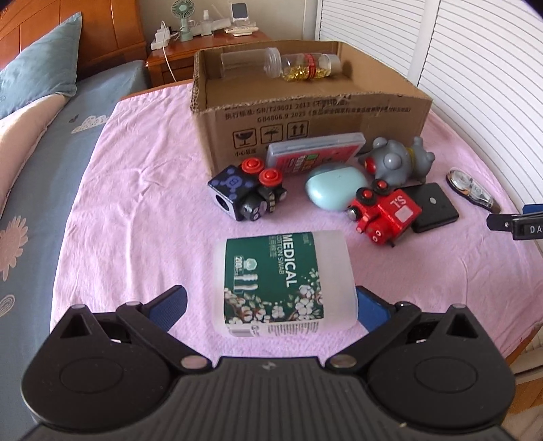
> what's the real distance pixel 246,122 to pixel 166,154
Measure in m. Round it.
About 0.12 metres.
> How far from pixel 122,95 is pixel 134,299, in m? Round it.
Close to 0.68 metres.
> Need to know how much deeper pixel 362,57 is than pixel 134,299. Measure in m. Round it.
0.14 metres, approximately.
